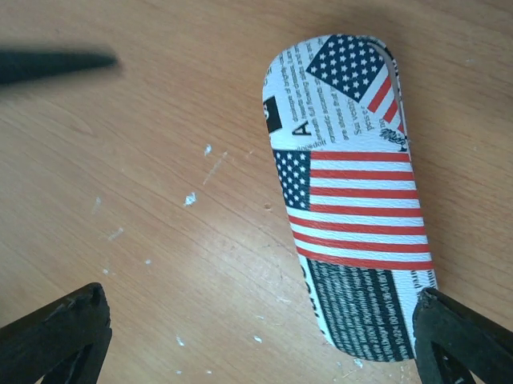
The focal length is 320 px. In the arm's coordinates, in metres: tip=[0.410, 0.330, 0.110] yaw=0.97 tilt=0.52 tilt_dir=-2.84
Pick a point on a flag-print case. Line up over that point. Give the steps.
Flag-print case: at (333, 114)
Where the gripper would land: (312, 240)
Error right in the picture ≈ 0.008 m
Error up in the picture ≈ 0.057 m
Picture right, in the arm's axes = (cos(yaw), sin(yaw)) = (cos(0.97), sin(0.97)) = (0.565, 0.825)
Picture up, in the arm's axes = (-sin(yaw), cos(yaw)) = (-0.825, 0.565)
Move = error right * picture right + error up * picture up = 0.008 * (0.565, 0.825) + 0.057 * (-0.825, 0.565) = (-0.043, 0.039) m
Goal = tip + move = (0.410, 0.330) + (-0.043, 0.039) = (0.367, 0.369) m
Length of the move = sqrt((-0.043)^2 + 0.039^2) = 0.058 m
Lined up before moving (within 0.02 m)? 0.058 >= 0.02, so no
